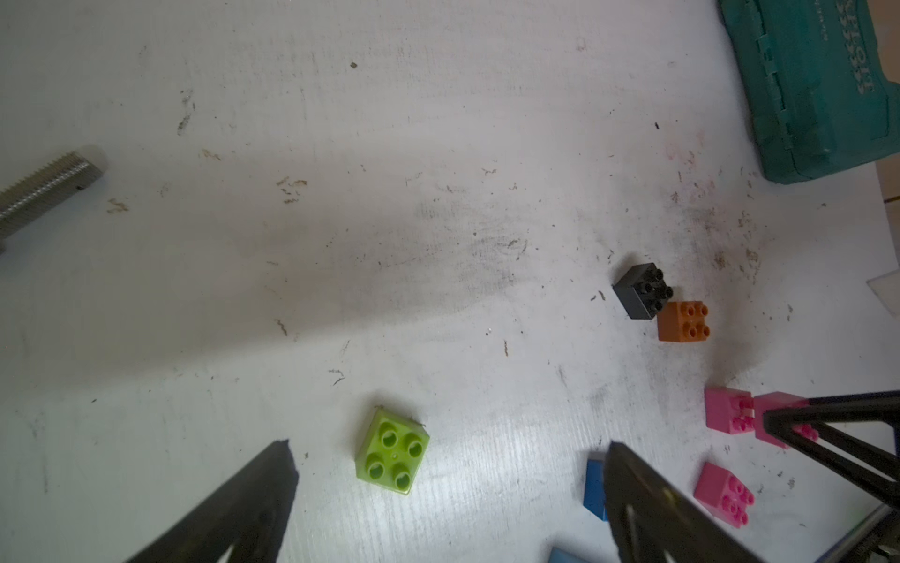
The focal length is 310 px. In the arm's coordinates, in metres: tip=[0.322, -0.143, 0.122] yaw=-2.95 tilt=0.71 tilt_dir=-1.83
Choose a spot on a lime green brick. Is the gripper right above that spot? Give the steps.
Lime green brick: at (392, 451)
Going straight down, the gripper lands at: (387, 395)
Error right in the picture ≈ 0.000 m
Error up in the picture ≈ -0.025 m
Picture right, in the arm's axes = (cos(yaw), sin(yaw)) = (cos(-2.95), sin(-2.95)) = (-0.982, -0.190)
Picture up, in the arm's axes = (-sin(yaw), cos(yaw)) = (0.190, -0.982)
Move = error right * picture right + error up * picture up = 0.000 * (-0.982, -0.190) + (-0.025) * (0.190, -0.982) = (-0.005, 0.025) m
New position = tip + move = (0.322, -0.143) + (-0.005, 0.025) = (0.317, -0.118) m
Length of the move = sqrt((-0.005)^2 + 0.025^2) = 0.025 m
Lined up (within 0.02 m)? 0.025 >= 0.02, so no
